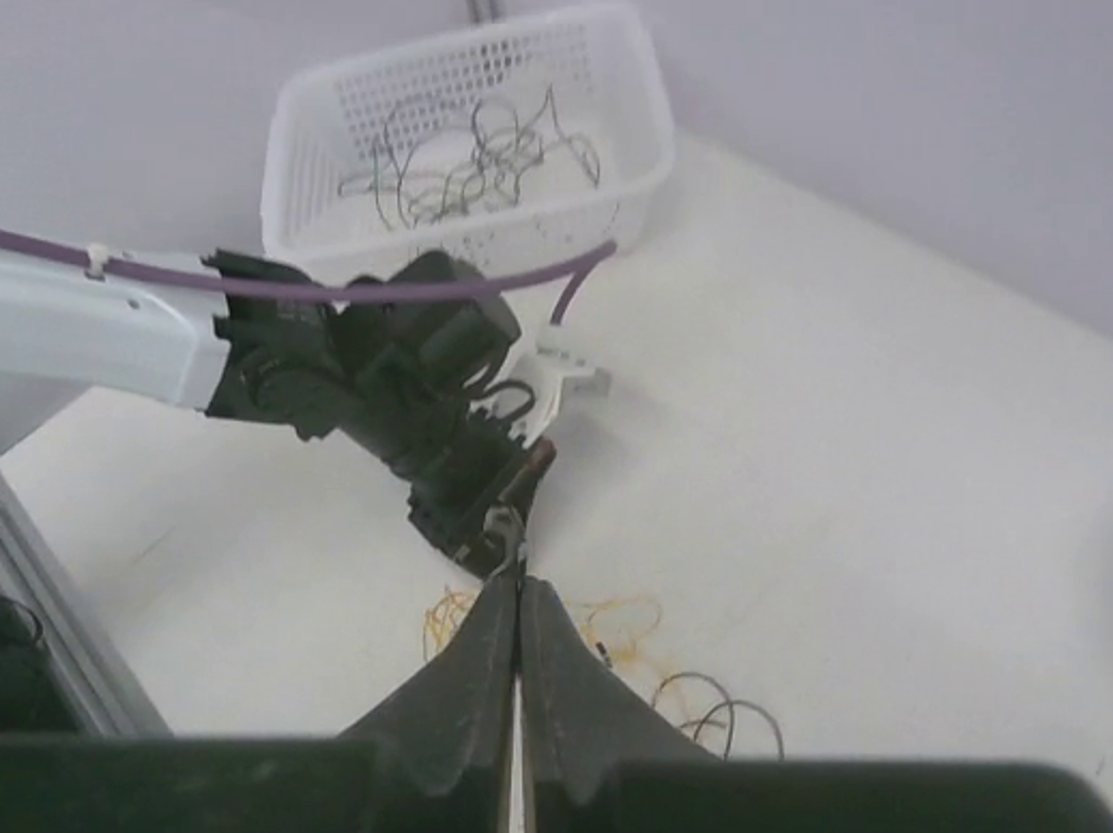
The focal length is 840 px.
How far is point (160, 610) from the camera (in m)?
0.665
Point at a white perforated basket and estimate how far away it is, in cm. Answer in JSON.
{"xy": [576, 63], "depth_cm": 82.6}
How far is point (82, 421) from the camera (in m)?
0.785
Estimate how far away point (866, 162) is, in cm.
70.1
